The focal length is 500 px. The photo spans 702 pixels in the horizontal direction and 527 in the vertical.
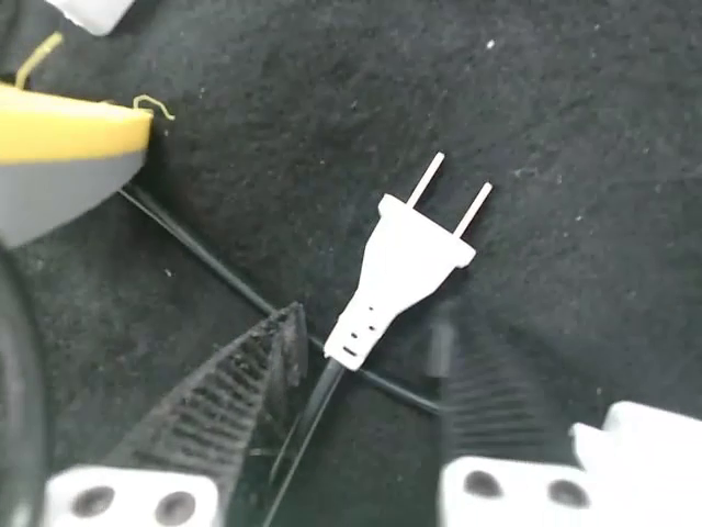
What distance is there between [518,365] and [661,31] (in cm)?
8.2

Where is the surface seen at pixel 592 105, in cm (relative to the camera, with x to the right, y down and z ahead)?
(5.7, -3.4, 11.4)

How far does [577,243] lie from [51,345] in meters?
0.137

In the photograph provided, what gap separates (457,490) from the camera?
0.074 metres

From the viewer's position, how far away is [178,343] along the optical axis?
13.0cm

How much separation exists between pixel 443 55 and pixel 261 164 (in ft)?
0.167

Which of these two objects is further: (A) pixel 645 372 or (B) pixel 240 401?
(A) pixel 645 372

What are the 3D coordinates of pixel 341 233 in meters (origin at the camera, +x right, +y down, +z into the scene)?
(-0.001, -0.006, 0.123)

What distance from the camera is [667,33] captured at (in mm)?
112

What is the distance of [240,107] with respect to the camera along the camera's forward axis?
12.5 centimetres

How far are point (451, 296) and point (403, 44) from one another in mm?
61

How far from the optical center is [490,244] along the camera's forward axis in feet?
0.389

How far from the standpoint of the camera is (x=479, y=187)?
0.388ft

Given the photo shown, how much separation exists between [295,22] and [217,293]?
70mm

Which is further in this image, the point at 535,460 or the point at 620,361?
the point at 620,361

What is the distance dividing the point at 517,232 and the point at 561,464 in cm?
5.6

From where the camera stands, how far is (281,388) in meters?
0.109

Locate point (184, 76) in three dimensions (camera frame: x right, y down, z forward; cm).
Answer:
(-4.0, -4.5, 12.6)

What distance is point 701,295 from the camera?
0.113 meters

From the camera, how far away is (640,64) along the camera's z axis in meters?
0.113

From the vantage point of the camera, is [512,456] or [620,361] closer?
[512,456]
